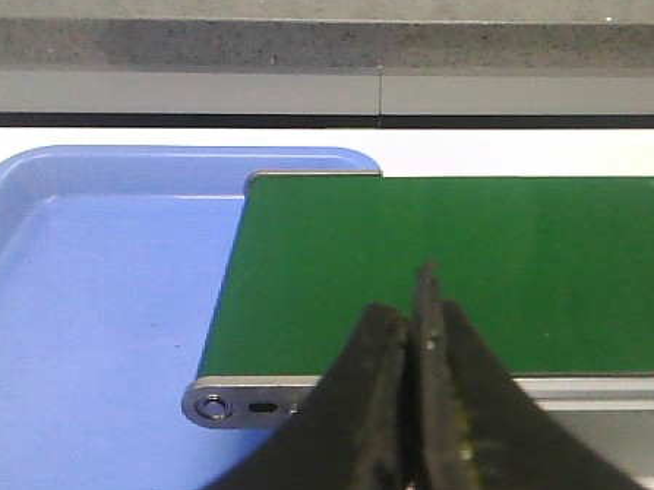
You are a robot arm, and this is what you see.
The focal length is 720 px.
State the distance between the gripper fingertips and the blue tray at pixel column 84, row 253. I need it in millimeters.
397 millimetres

